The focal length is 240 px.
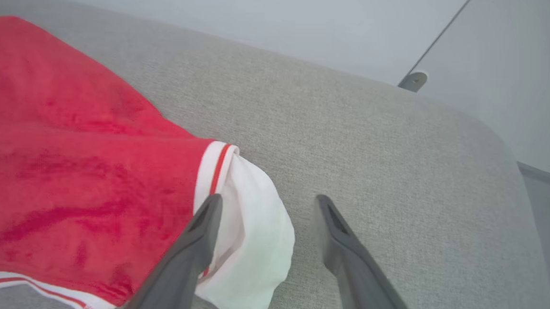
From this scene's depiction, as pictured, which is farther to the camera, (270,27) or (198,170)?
(270,27)

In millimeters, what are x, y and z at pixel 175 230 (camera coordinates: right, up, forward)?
(-66, -51, 150)

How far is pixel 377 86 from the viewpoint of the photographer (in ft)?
1.101

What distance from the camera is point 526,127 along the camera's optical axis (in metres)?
0.604

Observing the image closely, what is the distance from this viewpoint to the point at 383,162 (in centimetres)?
25.6

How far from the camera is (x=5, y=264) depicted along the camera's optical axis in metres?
0.134

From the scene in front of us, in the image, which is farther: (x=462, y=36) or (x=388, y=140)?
(x=462, y=36)

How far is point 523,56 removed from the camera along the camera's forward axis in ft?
1.561

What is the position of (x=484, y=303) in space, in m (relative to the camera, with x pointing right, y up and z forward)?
(0.195, -0.138, 0.203)

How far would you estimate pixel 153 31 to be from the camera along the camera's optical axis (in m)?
0.313

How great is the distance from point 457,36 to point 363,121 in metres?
0.366

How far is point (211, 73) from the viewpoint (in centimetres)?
28.0

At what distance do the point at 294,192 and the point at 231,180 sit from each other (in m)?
0.076

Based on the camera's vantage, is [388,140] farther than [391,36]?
No

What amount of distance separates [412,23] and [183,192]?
466 mm

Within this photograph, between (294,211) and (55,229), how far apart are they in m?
0.174

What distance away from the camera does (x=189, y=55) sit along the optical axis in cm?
29.3
